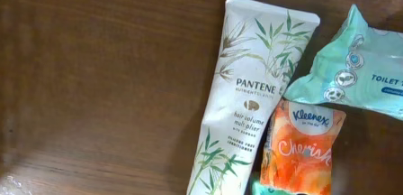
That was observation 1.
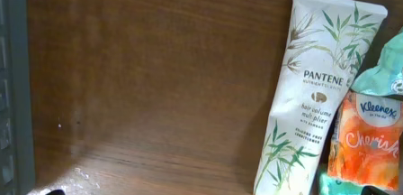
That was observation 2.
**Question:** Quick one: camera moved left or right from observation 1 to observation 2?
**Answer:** Left.

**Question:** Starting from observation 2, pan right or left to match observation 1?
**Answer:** Right.

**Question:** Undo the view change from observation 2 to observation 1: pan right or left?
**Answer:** Left.

